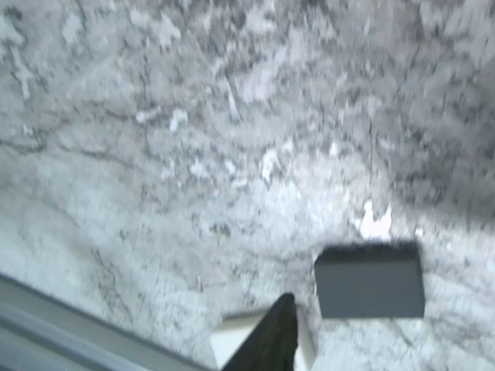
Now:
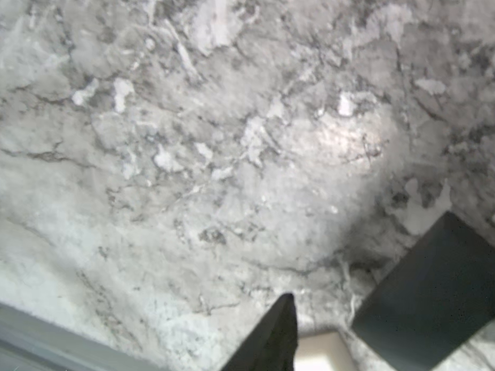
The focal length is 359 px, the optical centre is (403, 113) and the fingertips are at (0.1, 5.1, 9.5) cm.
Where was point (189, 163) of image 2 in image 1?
[216, 173]
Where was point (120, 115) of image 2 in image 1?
[171, 133]
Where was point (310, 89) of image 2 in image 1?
[313, 136]
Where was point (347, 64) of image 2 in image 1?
[339, 125]
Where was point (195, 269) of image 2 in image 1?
[199, 254]
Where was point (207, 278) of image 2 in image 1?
[207, 261]
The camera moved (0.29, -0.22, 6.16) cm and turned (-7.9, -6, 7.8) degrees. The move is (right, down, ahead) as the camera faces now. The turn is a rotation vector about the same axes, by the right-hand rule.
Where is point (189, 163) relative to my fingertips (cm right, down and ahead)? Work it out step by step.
Same point in image 1: (216, 173)
Lens distortion: small
With the camera's turn undone = (216, 173) rotated by (7.9, 6, -7.8) degrees = (270, 142)
Shift in x = 270 - 189 = 81 px
Pixels from centre = 270 - 403 = -133 px
Depth = (focal length * move right - pixels from centre * move ahead) / shift = (359 * 0.29 - (-133) * 6.16) / 81 = (104.11 - (-819.28)) / 81 = 923.39 / 81 = 11.4 cm
Right of the camera = (x - centre x) * depth / focal length = (189 - 403) * 11.4 / 359 = -6.8 cm
Down from the camera = (y - centre y) * depth / focal length = (163 - 113) * 11.4 / 359 = 1.6 cm
From the fingertips = (right, down, depth) - fingertips = (-6.8, 1.6, 11.4) - (0.1, 5.1, 9.5) = (-6.9, -3.5, 1.9) cm
If I closed now, would that point be between the fingertips? no
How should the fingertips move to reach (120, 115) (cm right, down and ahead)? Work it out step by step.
Same point in image 1: (171, 133)
Lens distortion: small
With the camera's turn undone = (171, 133) rotated by (7.9, 6, -7.8) degrees = (223, 111)
Shift in x = 223 - 120 = 103 px
Pixels from centre = 223 - 403 = -180 px
Depth = (focal length * move right - pixels from centre * move ahead) / shift = (359 * 0.29 - (-180) * 6.16) / 103 = (104.11 - (-1108.8)) / 103 = 1212.91 / 103 = 11.8 cm
Right of the camera = (x - centre x) * depth / focal length = (120 - 403) * 11.8 / 359 = -9.3 cm
Down from the camera = (y - centre y) * depth / focal length = (115 - 113) * 11.8 / 359 = 0.1 cm
From the fingertips = (right, down, depth) - fingertips = (-9.3, 0.1, 11.8) - (0.1, 5.1, 9.5) = (-9.4, -5.0, 2.3) cm
If I closed now, would that point be between the fingertips? no
